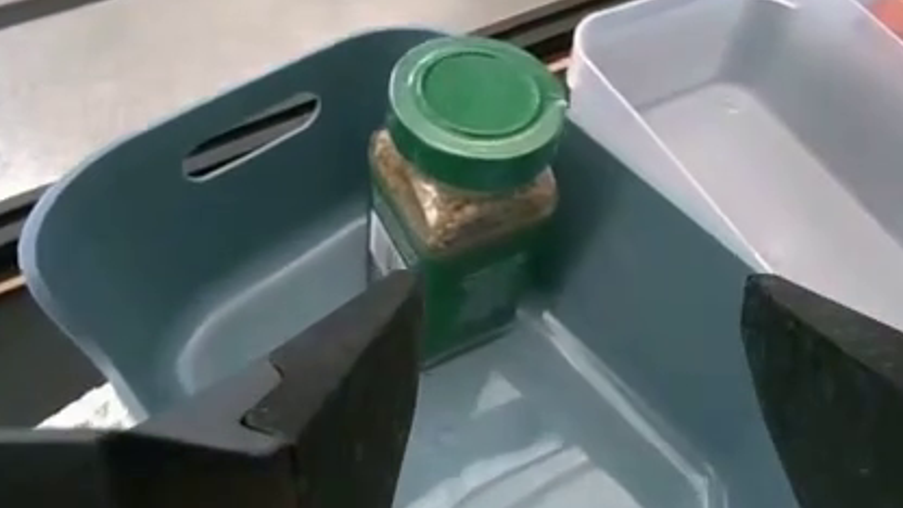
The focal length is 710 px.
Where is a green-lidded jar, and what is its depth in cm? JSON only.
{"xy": [463, 144], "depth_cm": 16.9}
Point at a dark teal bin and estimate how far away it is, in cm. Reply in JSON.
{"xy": [593, 456], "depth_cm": 23.5}
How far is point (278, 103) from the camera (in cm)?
21.9
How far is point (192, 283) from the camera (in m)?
0.23
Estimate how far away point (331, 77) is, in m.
0.23
